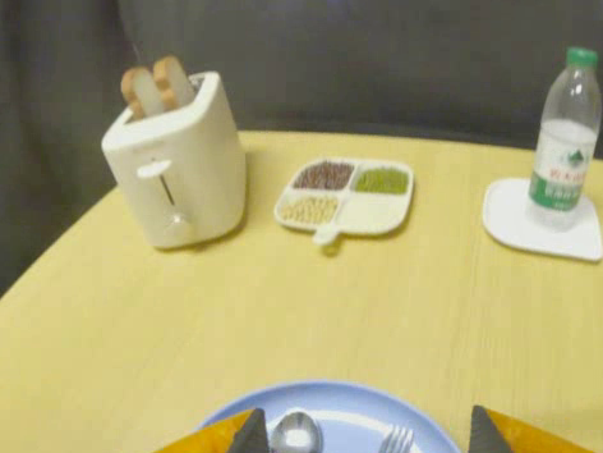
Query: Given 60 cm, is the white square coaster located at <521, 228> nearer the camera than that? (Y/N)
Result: Y.
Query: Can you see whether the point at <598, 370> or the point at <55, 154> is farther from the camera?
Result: The point at <55, 154>.
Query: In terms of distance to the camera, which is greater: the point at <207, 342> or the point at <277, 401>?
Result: The point at <207, 342>.
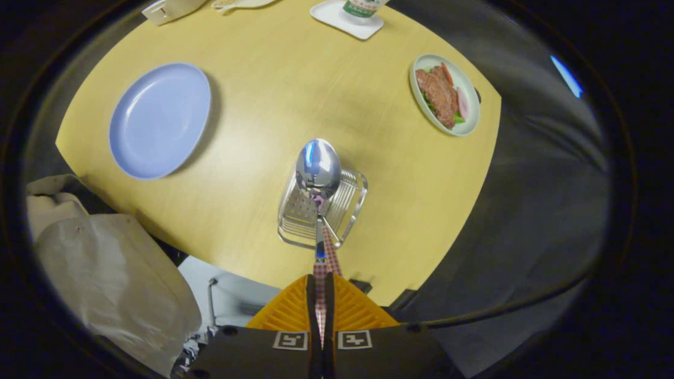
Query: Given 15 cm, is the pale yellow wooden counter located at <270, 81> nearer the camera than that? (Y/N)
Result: N.
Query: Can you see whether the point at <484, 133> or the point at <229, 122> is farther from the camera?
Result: The point at <484, 133>.
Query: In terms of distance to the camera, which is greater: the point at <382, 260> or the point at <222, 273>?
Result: The point at <222, 273>.
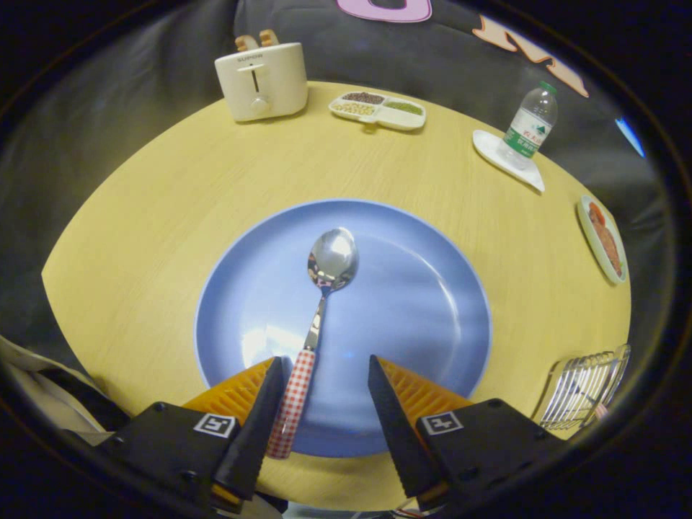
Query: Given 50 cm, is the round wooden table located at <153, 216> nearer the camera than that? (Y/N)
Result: Y.
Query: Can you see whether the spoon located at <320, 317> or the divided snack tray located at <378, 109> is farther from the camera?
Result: The divided snack tray.
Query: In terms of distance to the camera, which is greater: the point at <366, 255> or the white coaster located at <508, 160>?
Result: The white coaster located at <508, 160>.
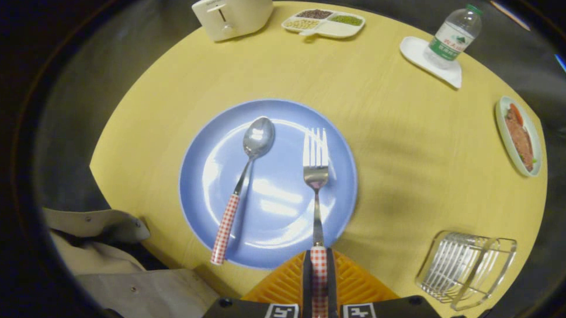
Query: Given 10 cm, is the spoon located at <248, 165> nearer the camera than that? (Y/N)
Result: N.
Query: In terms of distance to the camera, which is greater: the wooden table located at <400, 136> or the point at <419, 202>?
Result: The wooden table located at <400, 136>.
